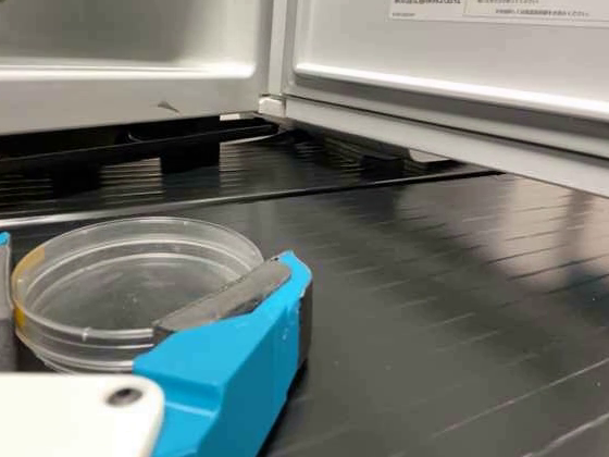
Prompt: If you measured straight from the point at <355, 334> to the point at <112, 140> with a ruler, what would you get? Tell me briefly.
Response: Close to 0.241m.

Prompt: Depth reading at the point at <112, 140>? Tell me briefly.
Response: Estimated at 0.345m.

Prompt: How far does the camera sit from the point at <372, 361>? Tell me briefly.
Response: The point at <372, 361> sits about 0.182m away.

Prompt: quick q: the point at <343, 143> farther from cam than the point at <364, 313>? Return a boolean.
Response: true

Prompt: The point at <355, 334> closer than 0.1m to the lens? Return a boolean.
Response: false

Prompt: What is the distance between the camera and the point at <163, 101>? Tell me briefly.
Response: I'd estimate 0.376m.

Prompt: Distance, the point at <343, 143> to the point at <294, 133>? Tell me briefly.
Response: It comes to 0.053m.

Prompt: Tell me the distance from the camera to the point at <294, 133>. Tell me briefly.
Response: Approximately 0.514m.

